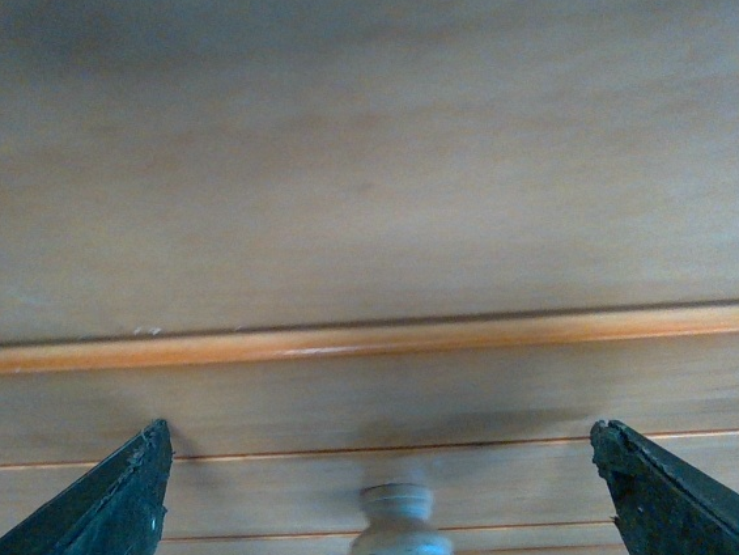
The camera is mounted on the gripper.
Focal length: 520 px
Forward gap along the approach axis between gripper tips and the knob at (399, 546) (inches)? Answer in a sentence. -> Along the gripper's pointing direction, the knob at (399, 546) lies ahead of the fingertips by 0.3 in.
For alignment with the knob at (399, 546), what lateral step should the arm take (inches)? Answer in a sentence. -> The TCP must translate sideways to align with the knob at (399, 546), by 0.3 in right.
How far above or below the gripper's pointing line does the knob at (399, 546) sit in the in-hand camera (inches)? Answer in a sentence. -> Viewed through the wrist-mounted camera, the knob at (399, 546) is displaced vertically from the gripper's boresight by 1.8 in down.
